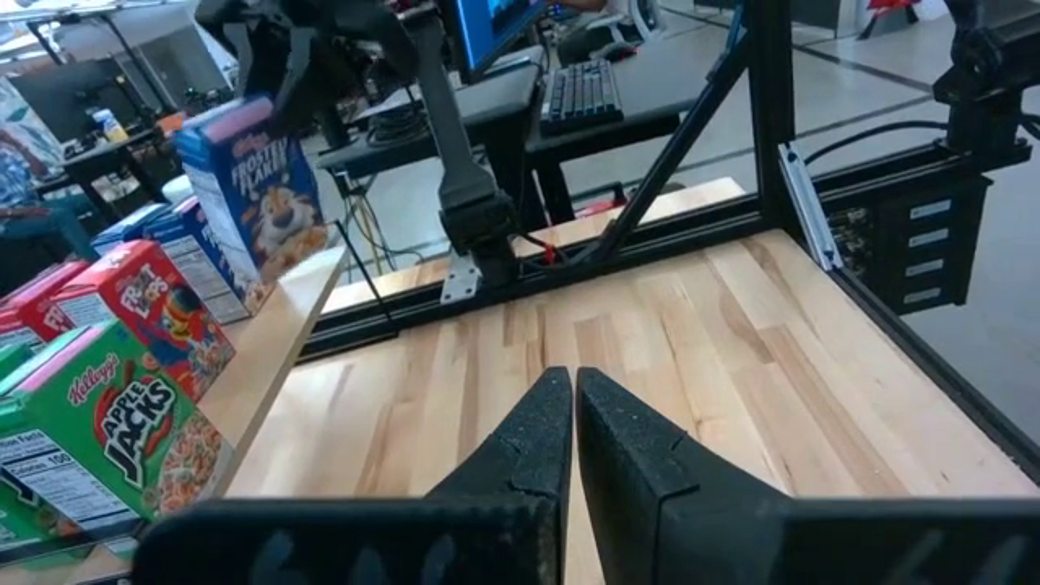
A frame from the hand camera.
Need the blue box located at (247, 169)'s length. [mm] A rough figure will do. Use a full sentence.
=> A ruler laid along the blue box located at (247, 169) would read about 119 millimeters.
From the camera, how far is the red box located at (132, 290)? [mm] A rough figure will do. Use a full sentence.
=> The depth at the red box located at (132, 290) is 398 millimeters.
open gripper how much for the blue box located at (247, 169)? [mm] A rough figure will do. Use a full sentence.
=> The estimated width of the blue box located at (247, 169) is 78 millimeters.
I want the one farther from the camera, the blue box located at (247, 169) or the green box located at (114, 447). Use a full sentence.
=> In this photo, of the blue box located at (247, 169) and the green box located at (114, 447), the more distant one is the blue box.
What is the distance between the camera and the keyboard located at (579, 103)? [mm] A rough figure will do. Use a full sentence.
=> The keyboard located at (579, 103) is at a depth of 1056 millimeters.
